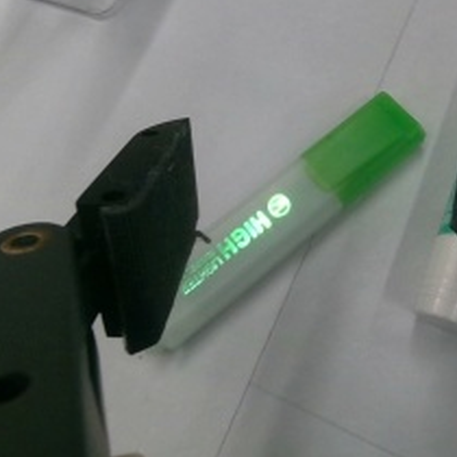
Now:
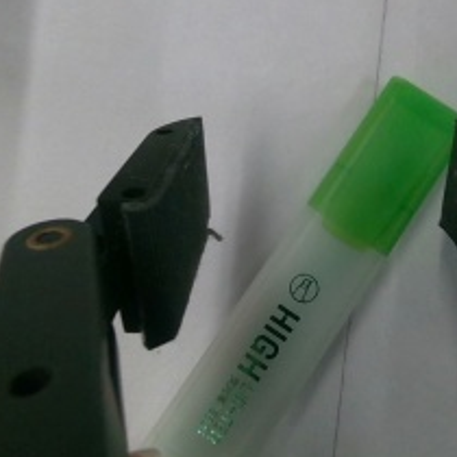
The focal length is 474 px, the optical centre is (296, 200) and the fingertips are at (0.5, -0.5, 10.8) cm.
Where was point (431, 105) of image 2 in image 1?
[401, 113]
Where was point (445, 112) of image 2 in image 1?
[408, 118]
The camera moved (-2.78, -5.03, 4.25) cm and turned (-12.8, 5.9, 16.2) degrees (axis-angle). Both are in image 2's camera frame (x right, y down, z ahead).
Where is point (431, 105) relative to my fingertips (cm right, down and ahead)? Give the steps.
Match in image 1: (401, 113)
Lens distortion: small
Corrected for the turn = (401, 113) rotated by (12.8, -5.9, -16.2) degrees = (312, -21)
Parallax in y = -21 - 105 = -126 px
Pixels from centre = -21 - 200 = -221 px
Depth = (focal length · move down - pixels from centre · move ahead) / parallax = (474 · (-5.03) - (-221) · 4.25) / (-126) = (-2384.22 - (-939.25)) / (-126) = -1444.97 / (-126) = 11.5 cm
Right of the camera = (x - centre x) · depth / focal length = (431 - 296) · 11.5 / 474 = 3.3 cm
Down from the camera = (y - centre y) · depth / focal length = (105 - 200) · 11.5 / 474 = -2.3 cm
From the fingertips = (right, down, depth) - fingertips = (3.3, -2.3, 11.5) - (0.5, -0.5, 10.8) = (2.8, -1.8, 0.7) cm
If I closed now, would that point be between the fingertips? maybe
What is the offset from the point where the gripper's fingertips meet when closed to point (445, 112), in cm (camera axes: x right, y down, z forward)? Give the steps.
Match in image 1: (408, 118)
Lens distortion: small
Corrected for the turn = (408, 118) rotated by (12.8, -5.9, -16.2) degrees = (320, -17)
Parallax in y = -17 - 112 = -129 px
Pixels from centre = -17 - 200 = -217 px
Depth = (focal length · move down - pixels from centre · move ahead) / parallax = (474 · (-5.03) - (-217) · 4.25) / (-129) = (-2384.22 - (-922.25)) / (-129) = -1461.97 / (-129) = 11.3 cm
Right of the camera = (x - centre x) · depth / focal length = (445 - 296) · 11.3 / 474 = 3.6 cm
Down from the camera = (y - centre y) · depth / focal length = (112 - 200) · 11.3 / 474 = -2.1 cm
From the fingertips = (right, down, depth) - fingertips = (3.6, -2.1, 11.3) - (0.5, -0.5, 10.8) = (3.1, -1.6, 0.5) cm
If I closed now, would that point be between the fingertips? maybe
